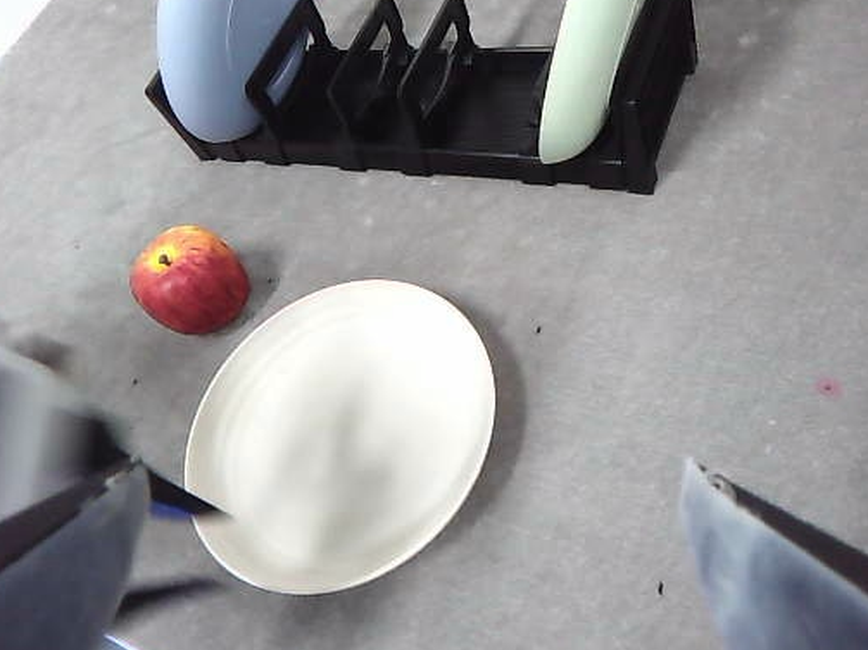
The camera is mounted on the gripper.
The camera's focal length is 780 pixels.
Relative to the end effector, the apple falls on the left.
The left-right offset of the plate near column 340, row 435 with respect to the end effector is 5.7 cm to the left.
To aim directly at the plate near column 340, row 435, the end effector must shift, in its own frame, down.
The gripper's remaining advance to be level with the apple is 38.5 cm.
